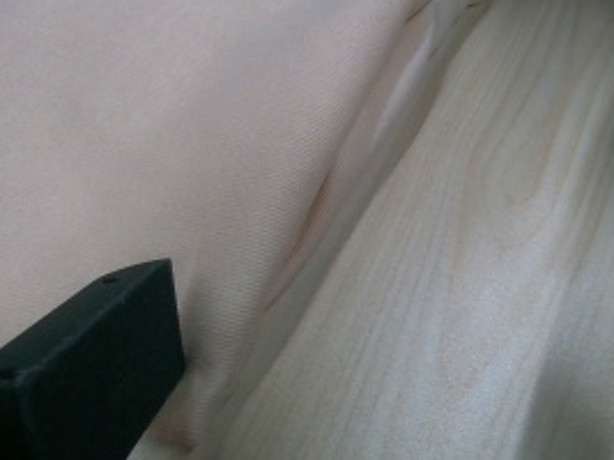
The table @ (534, 313) sits eleven centimetres from the camera.
Ranking the peach garment @ (118, 116) and the spot at pixel (596, 12) by depth, the farther comes out as the spot at pixel (596, 12).
With the spot at pixel (159, 309) set to zero depth, the spot at pixel (467, 293) sits at three centimetres.
The vector from the table @ (534, 313) to the peach garment @ (118, 116) has a length of eleven centimetres.
The spot at pixel (341, 224) sits twelve centimetres from the camera.
